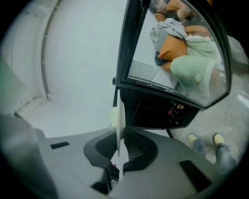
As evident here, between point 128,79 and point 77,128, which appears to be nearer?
point 128,79

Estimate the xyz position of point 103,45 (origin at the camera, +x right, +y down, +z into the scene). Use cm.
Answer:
(-24.9, -62.7, 53.6)

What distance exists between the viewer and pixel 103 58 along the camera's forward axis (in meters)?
0.612

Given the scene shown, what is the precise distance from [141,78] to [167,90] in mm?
158

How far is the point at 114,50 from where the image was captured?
565mm

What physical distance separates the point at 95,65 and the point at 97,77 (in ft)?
0.533

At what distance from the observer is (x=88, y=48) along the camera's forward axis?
1.767ft

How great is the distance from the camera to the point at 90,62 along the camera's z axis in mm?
632

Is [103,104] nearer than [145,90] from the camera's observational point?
No

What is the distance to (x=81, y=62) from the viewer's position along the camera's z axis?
2.036 feet

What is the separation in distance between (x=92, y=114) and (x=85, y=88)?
442 millimetres

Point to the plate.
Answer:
[121, 117]

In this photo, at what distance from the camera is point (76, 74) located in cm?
70.4

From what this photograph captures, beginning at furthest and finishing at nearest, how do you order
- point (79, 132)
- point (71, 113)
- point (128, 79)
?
point (71, 113) → point (79, 132) → point (128, 79)

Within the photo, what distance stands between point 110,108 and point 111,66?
2.111ft

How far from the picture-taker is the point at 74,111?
0.867 m

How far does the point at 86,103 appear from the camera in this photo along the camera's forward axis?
0.947 m

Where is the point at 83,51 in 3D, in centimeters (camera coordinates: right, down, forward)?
(-53.3, -61.4, 55.2)
